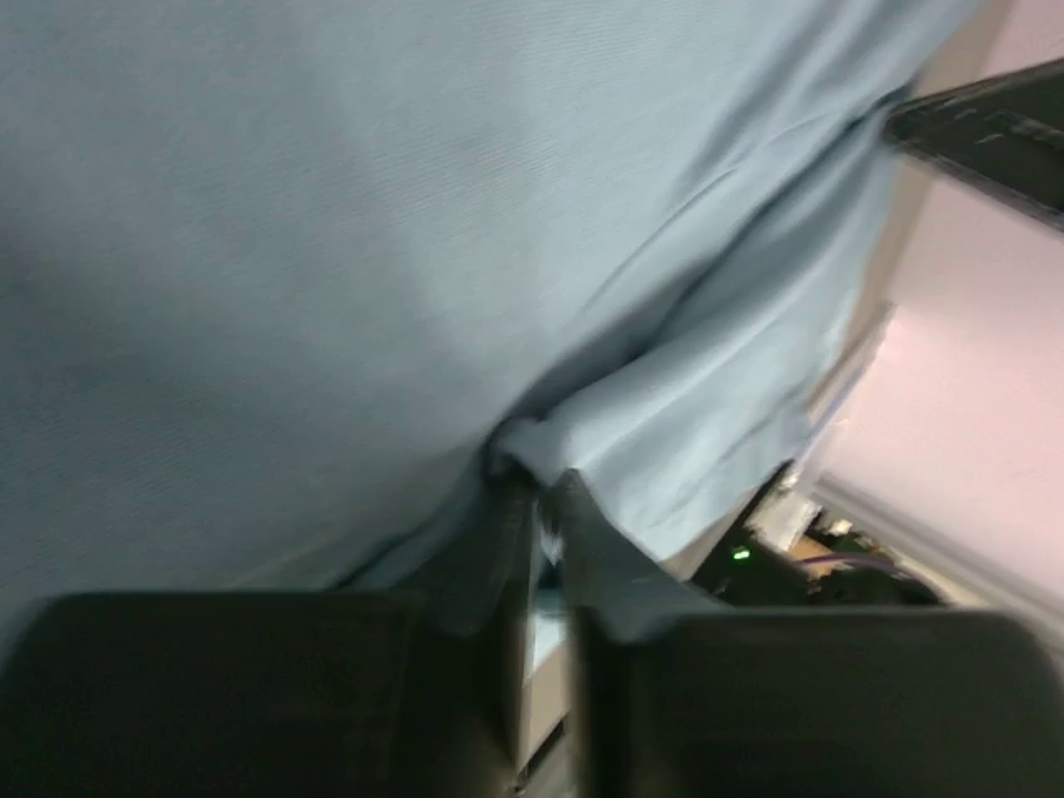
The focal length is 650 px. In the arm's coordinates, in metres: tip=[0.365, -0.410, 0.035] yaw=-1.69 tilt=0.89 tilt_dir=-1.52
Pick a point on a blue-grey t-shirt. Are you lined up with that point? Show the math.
Blue-grey t-shirt: at (334, 250)
Going straight down, the gripper lands at: (517, 466)
Gap right in the image ~ -0.034 m
Gap up in the image ~ 0.072 m
Image right, in the arm's axes = (cos(yaw), sin(yaw)) = (cos(-1.69), sin(-1.69)) = (-0.119, -0.993)
Image up, in the arm's axes = (-sin(yaw), cos(yaw)) = (0.993, -0.119)
Move = gap right * image right + gap up * image up = -0.034 * (-0.119, -0.993) + 0.072 * (0.993, -0.119) = (0.076, 0.025) m
Target = tip + move = (0.365, -0.410) + (0.076, 0.025) = (0.441, -0.385) m
Distance to move = sqrt(0.076**2 + 0.025**2) = 0.080 m
Lined up (within 0.02 m)? 0.080 >= 0.02, so no
